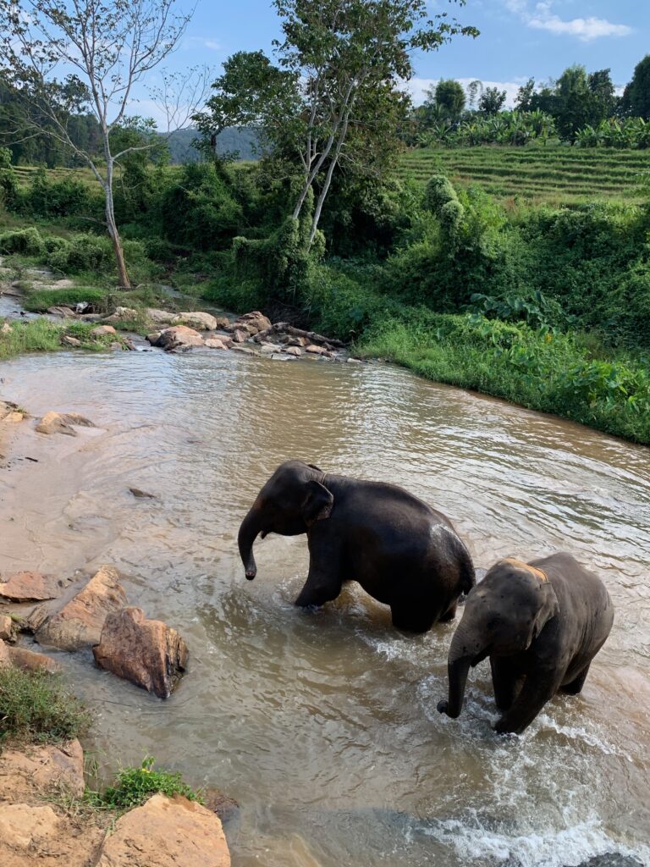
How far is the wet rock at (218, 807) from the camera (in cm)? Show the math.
Edges: (206, 789), (234, 817)
Real span: about 21.9 cm
Span in pixels = sqrt((234 - 206)^2 + (817 - 789)^2) = 40 px
Focal length: about 650 px
Depth = focal length * real span / span in pixels = 650 * 21.9 / 40 = 355.9 cm
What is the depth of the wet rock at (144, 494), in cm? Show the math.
Edges: (128, 489), (155, 498)
Real span: about 36.0 cm
Span in pixels = sqrt((155 - 128)^2 + (498 - 489)^2) = 28 px
Depth = focal length * real span / span in pixels = 650 * 36.0 / 28 = 835.7 cm
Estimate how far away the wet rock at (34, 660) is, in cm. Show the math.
Edges: (9, 655), (57, 668)
Real span: about 34.0 cm
Span in pixels = sqrt((57 - 9)^2 + (668 - 655)^2) = 50 px
Depth = focal length * real span / span in pixels = 650 * 34.0 / 50 = 442.0 cm
